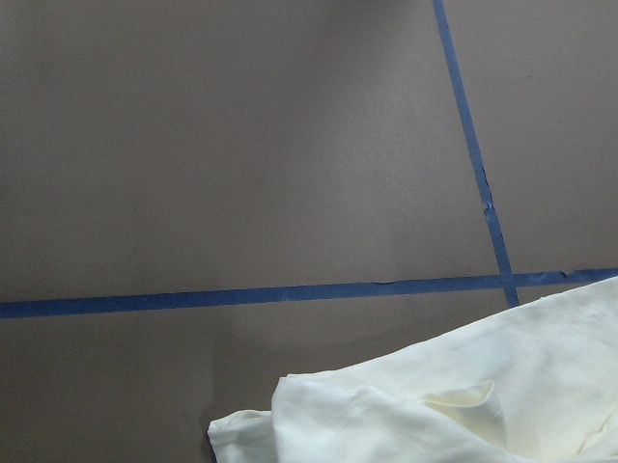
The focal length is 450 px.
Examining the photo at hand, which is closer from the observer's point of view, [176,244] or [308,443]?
[308,443]

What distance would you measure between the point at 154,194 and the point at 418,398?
0.222m

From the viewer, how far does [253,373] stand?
283mm

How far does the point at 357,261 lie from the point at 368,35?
0.683 feet

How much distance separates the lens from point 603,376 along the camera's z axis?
0.316 m

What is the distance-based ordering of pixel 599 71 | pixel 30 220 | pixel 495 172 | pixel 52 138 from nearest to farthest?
1. pixel 30 220
2. pixel 52 138
3. pixel 495 172
4. pixel 599 71

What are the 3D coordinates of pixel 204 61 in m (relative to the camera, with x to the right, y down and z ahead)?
(-0.084, -0.138, 0.358)

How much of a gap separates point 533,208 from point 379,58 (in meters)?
0.179

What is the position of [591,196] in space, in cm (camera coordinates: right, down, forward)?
(23.3, -3.1, 37.1)

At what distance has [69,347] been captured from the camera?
0.272m

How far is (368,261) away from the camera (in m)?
0.320

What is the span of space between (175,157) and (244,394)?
0.565 feet

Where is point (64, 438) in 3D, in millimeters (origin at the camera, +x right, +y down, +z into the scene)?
(-140, 117, 255)

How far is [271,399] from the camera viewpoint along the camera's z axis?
0.870ft

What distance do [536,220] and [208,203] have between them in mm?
253

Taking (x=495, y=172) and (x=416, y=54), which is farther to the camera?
(x=416, y=54)

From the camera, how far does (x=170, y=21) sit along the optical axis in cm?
36.6

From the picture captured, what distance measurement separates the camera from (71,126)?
0.322m

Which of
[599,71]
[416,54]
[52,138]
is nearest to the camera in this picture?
[52,138]

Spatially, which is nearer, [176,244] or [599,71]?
[176,244]

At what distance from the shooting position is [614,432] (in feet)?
0.949

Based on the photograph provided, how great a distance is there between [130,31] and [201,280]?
21.3 cm

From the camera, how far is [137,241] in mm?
301
